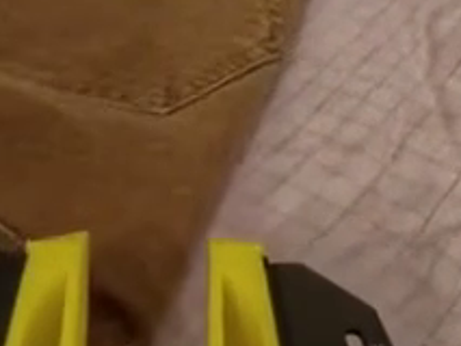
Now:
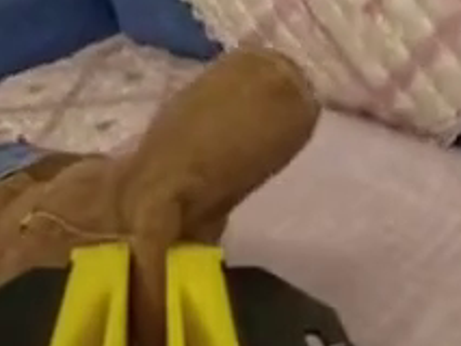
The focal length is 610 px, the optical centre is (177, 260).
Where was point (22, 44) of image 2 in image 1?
out of view
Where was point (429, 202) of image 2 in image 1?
out of view
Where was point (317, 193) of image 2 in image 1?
out of view
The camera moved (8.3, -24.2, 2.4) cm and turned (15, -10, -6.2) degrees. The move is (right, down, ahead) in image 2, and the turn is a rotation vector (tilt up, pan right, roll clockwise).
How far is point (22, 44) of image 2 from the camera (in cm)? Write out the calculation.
Same point in image 1: out of view, so can't triangulate
Estimated depth ≈ 163.3 cm
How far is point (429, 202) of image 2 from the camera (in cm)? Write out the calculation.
Same point in image 1: out of view, so can't triangulate
Estimated depth ≈ 86.0 cm
